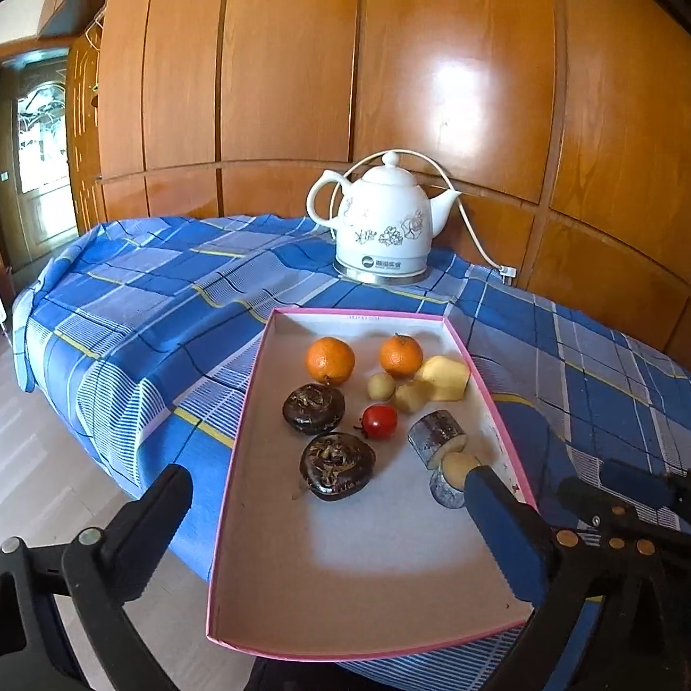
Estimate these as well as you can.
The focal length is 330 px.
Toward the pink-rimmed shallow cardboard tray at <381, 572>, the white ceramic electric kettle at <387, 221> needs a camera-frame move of 5.2 centimeters left, 32.4 centimeters down and 25.1 centimeters back.
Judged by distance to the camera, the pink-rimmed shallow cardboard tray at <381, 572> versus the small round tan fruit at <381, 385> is closer.
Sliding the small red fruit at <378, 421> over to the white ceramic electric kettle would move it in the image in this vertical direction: up.
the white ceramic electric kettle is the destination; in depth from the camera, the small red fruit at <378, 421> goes farther
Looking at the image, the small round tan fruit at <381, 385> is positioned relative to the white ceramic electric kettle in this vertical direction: down.
